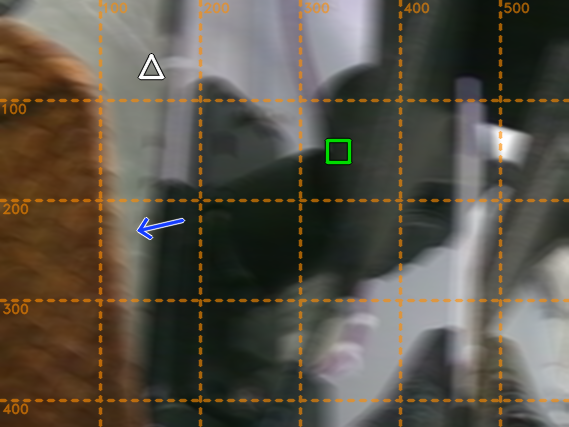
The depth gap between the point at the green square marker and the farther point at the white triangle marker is 3.3 inches.
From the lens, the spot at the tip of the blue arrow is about 18.3 inches away.
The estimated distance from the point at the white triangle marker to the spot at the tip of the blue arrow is 4.0 inches.
